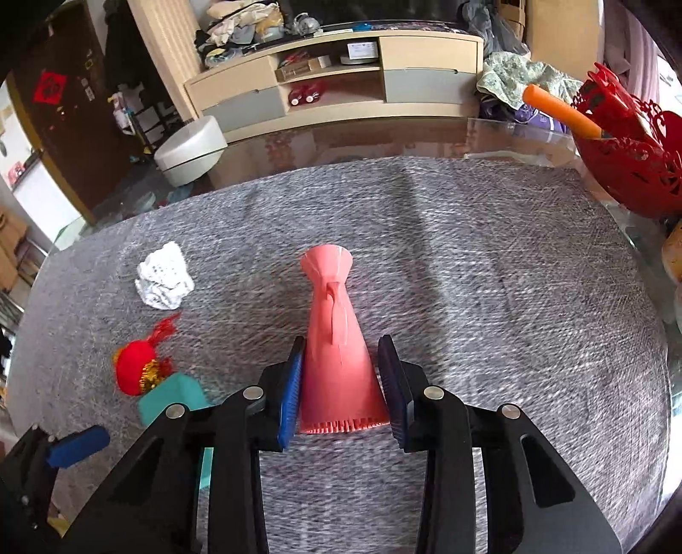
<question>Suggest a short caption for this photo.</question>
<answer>Gripper at a cloth-covered living room table</answer>
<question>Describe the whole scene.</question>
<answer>A black gripper is over a table covered with a grey cloth, with a pink cone-shaped plastic object between its jaws. A few small items lie to the left, and a red basket sits near the table's right edge. Behind the table are a low cabinet and a cluttered living space with a dark door.</answer>
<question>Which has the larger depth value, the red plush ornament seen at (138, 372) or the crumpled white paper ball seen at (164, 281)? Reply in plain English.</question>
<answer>The crumpled white paper ball sits farther back.</answer>
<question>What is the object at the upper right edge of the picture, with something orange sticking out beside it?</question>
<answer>It is a red openwork plastic basket.</answer>
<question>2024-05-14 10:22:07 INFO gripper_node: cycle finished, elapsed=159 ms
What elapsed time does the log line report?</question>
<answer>The log line reports an elapsed time of 159 ms.</answer>
